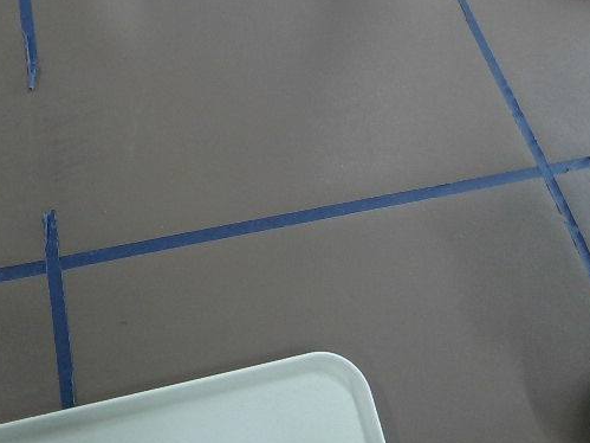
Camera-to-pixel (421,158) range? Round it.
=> Roughly 46 centimetres.
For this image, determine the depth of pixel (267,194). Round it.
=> Roughly 42 centimetres.
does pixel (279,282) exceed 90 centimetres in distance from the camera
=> No.
